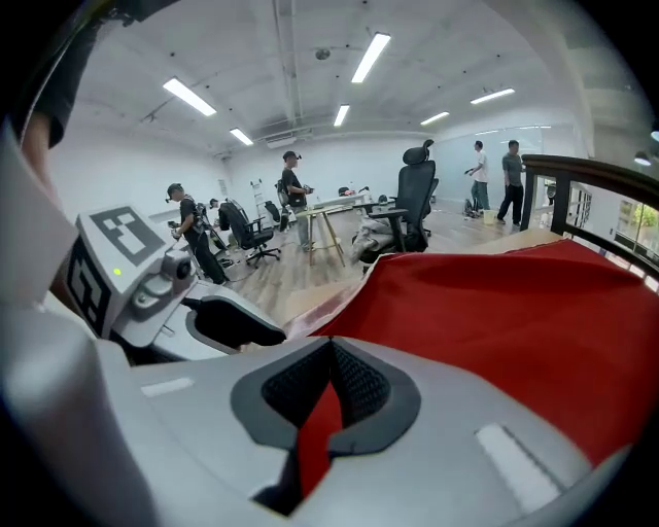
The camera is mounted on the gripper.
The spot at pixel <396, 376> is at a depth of 67 mm.
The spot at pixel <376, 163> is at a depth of 5072 mm.
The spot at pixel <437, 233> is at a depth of 2518 mm.
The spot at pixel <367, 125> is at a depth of 4404 mm.
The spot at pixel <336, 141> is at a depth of 4745 mm.
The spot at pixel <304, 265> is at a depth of 2315 mm.
